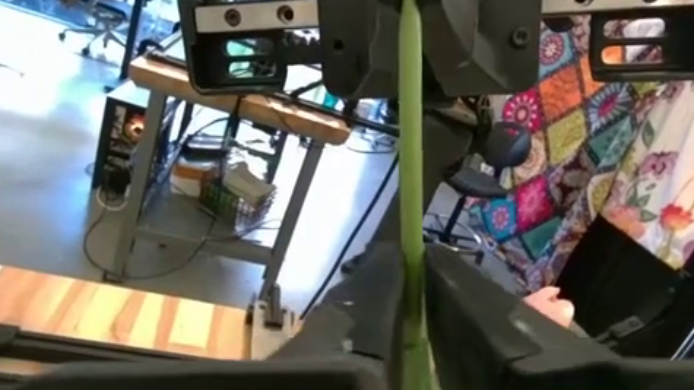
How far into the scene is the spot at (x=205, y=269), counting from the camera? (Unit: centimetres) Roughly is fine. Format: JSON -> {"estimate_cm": 206}
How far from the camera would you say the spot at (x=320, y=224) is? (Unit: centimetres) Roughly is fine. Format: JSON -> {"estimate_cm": 280}
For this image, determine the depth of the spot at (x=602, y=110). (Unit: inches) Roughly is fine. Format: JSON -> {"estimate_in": 103}
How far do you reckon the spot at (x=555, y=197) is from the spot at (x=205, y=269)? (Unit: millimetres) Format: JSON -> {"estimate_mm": 2044}
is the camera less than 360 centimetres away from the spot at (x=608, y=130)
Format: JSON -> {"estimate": true}
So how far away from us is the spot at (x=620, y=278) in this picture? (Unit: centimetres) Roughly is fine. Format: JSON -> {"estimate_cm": 234}
